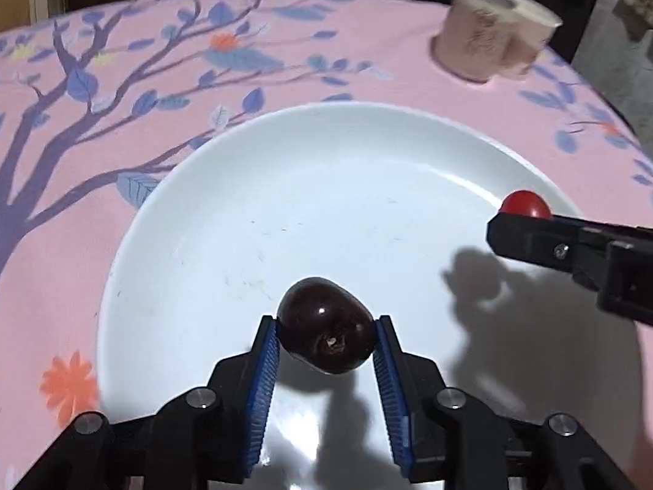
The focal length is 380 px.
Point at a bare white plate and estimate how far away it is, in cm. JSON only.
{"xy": [219, 224], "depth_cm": 16.6}
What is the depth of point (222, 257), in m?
0.163
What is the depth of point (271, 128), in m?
0.185
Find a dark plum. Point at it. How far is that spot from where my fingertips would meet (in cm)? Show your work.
Where the fingertips would meet: at (323, 333), depth ≈ 13.1 cm
Dark plum: at (326, 333), depth ≈ 10.5 cm
Forward = object depth − fingertip depth = 10.5 − 13.1 = -2.6 cm
Right of the fingertips ≈ 0.1 cm
Down from the fingertips ≈ -0.7 cm
Total distance = √(forward² + right² + down²) = √((-2.6)² + 0.1² + (-0.7)²) = 2.7 cm
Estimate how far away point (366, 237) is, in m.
0.189
